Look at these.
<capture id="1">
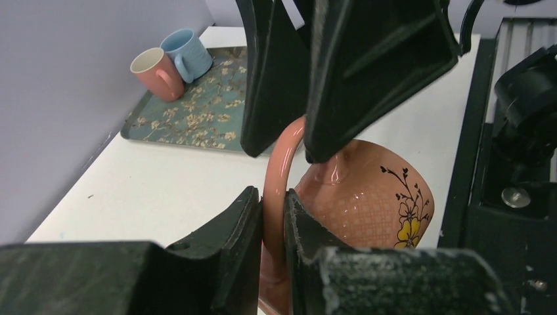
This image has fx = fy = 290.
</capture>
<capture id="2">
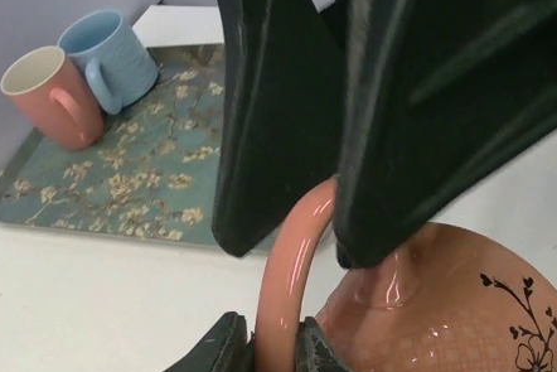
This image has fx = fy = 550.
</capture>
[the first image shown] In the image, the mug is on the left.
